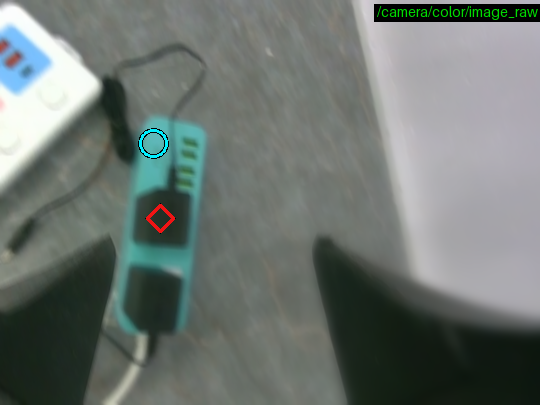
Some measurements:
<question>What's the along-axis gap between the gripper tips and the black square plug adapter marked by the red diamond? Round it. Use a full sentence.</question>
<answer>The approach-axis offset between the TCP and the black square plug adapter marked by the red diamond is 0.05 metres.</answer>
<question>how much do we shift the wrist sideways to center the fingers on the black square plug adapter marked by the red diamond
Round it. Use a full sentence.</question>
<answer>The side offset from the fingertips to the black square plug adapter marked by the red diamond works out to 0.03 metres left.</answer>
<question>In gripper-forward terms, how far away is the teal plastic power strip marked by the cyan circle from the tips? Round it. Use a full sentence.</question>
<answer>Counting only the direction the gripper points, the teal plastic power strip marked by the cyan circle is ahead of the jaw tips by 0.12 metres.</answer>
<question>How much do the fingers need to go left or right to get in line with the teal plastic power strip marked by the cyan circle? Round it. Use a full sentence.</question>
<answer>To be in line with the teal plastic power strip marked by the cyan circle, the fingertips should slide 0.05 metres left.</answer>
